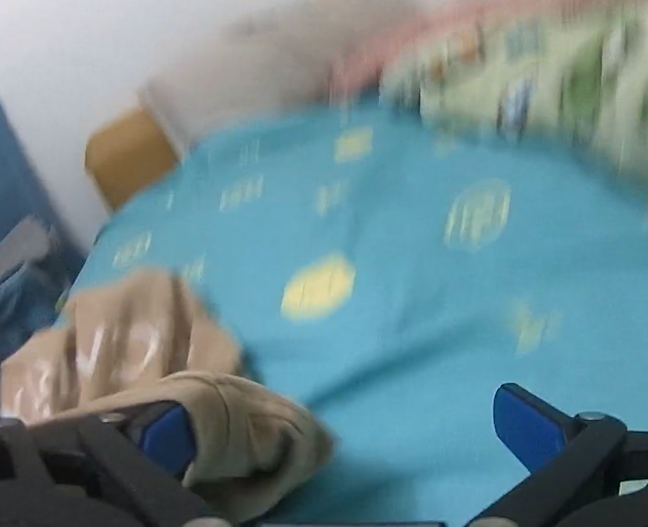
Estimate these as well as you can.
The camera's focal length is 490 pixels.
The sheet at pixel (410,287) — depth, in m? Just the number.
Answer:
0.394
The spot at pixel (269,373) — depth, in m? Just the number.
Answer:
0.363
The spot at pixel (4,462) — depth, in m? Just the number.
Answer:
0.072
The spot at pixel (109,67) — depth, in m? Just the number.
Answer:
1.136
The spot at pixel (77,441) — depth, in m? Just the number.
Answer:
0.081
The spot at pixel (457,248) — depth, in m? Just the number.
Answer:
0.429
